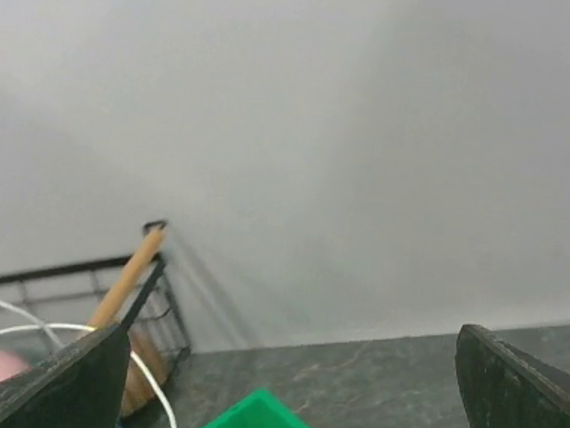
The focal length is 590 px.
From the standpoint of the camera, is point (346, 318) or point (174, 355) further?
point (174, 355)

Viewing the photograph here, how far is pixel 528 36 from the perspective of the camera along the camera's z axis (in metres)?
0.558

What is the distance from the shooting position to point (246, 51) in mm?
616

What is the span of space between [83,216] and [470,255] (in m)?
0.477

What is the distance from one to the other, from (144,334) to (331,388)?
0.901 feet

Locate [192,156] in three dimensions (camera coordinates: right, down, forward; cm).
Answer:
(-10.6, -6.5, 68.0)

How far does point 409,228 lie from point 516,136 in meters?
0.151

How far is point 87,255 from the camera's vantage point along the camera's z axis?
769mm

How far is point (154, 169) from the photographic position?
696mm

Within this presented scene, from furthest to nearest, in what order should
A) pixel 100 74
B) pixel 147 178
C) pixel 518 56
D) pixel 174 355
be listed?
pixel 174 355 → pixel 147 178 → pixel 100 74 → pixel 518 56

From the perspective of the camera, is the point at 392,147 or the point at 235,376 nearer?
the point at 392,147

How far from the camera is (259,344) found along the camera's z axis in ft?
2.554

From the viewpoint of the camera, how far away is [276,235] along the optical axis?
704 mm

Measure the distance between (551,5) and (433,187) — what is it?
0.207 m

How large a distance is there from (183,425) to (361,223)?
0.314 metres

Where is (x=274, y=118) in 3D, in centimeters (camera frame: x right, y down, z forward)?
(-1.1, -10.1, 64.2)

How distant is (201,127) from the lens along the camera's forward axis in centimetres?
66.2

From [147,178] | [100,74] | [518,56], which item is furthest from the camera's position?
[147,178]

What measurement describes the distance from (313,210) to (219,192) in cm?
11.3

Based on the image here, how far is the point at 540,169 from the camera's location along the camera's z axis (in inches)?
24.03

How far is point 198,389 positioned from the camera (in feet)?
2.362

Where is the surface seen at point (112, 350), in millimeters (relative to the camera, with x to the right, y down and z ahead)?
(-41, 33, 138)

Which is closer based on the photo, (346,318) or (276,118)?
(276,118)
